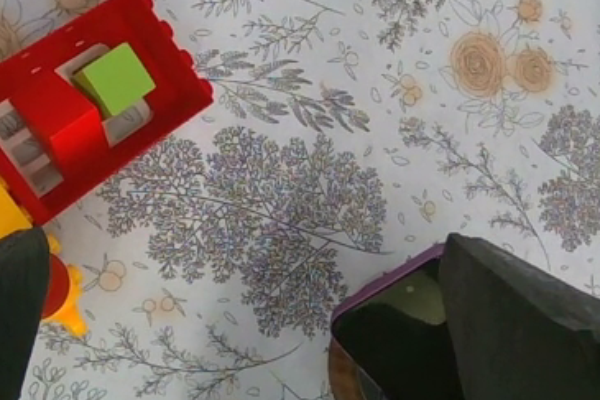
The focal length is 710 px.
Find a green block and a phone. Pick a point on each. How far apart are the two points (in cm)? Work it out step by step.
Green block: pixel (112, 79), depth: about 31.3 cm
Phone: pixel (392, 318), depth: about 29.3 cm
Difference across the image: about 15.7 cm
Depth difference = 31.3 - 29.3 = 2.0 cm
Total distance = sqrt(difference across the image^2 + depth difference^2) = sqrt(15.7^2 + 2.0^2) = 15.8 cm
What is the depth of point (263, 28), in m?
0.37
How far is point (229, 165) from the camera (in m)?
0.36
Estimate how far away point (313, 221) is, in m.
0.37
